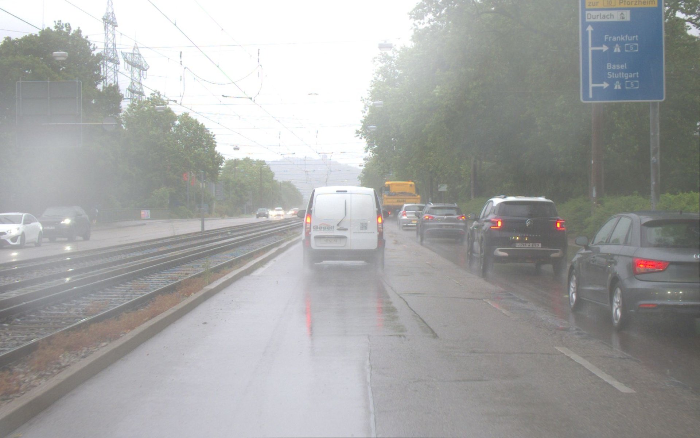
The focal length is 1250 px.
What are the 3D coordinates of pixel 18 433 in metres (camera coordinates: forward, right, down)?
(7.90, -2.08, 1.37)

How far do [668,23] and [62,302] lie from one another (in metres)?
24.9

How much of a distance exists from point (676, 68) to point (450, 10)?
12.5 m

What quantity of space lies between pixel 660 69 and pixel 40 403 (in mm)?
32965

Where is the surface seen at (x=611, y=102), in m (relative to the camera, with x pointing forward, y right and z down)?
(38.97, 8.22, -3.46)

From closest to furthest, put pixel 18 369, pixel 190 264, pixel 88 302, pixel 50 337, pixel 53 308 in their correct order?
pixel 18 369
pixel 50 337
pixel 53 308
pixel 88 302
pixel 190 264

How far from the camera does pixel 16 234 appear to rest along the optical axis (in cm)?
4839

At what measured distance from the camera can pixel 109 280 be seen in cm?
2602

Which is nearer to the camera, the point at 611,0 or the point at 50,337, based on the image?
the point at 50,337

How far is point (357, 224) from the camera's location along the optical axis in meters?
25.5

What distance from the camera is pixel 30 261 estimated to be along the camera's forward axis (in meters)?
33.6

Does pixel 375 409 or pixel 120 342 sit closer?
pixel 375 409

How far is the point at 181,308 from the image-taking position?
17.3 meters

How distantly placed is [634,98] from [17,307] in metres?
24.7

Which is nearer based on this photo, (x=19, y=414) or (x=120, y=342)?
(x=19, y=414)

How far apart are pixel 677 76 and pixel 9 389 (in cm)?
3172

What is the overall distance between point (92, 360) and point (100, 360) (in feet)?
0.31

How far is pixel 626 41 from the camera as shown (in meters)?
39.0

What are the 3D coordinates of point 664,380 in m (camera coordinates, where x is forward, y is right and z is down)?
(11.00, 2.79, 1.45)

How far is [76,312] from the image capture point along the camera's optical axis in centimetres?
1874

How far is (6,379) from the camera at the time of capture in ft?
33.0

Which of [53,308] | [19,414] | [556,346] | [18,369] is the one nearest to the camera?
[19,414]

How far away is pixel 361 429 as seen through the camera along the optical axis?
814 centimetres
